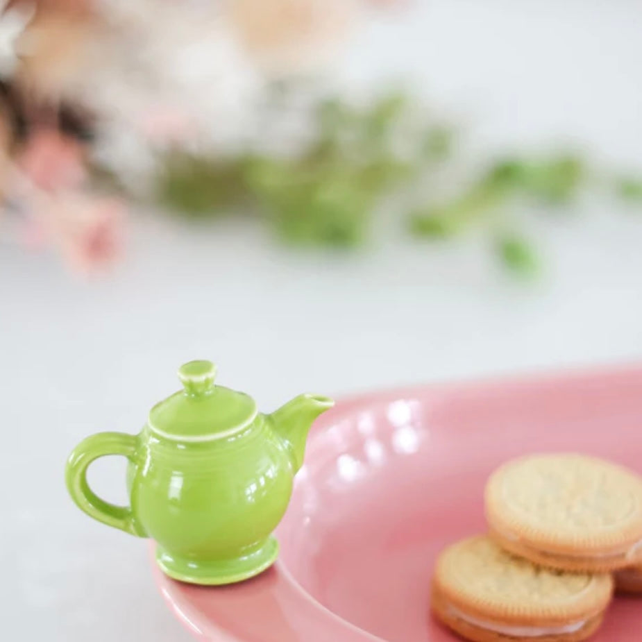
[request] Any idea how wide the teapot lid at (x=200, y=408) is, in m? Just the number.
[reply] 0.026
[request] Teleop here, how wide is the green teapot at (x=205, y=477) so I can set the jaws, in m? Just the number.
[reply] 0.065
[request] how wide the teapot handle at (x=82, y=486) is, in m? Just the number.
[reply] 0.018
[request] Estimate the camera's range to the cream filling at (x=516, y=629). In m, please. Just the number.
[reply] 0.461
